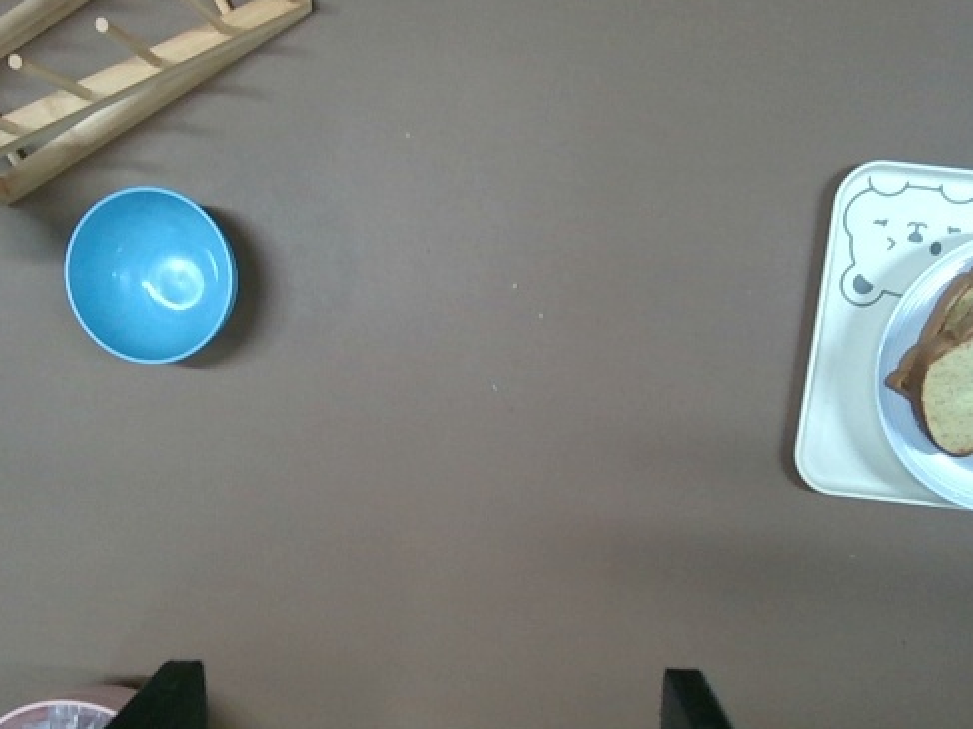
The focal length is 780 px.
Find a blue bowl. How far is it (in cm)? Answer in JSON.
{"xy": [148, 258], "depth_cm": 62.9}
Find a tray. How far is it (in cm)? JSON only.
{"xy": [900, 214], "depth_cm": 60.9}
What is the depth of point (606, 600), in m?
0.658
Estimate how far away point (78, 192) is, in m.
0.644
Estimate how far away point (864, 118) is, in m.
0.605
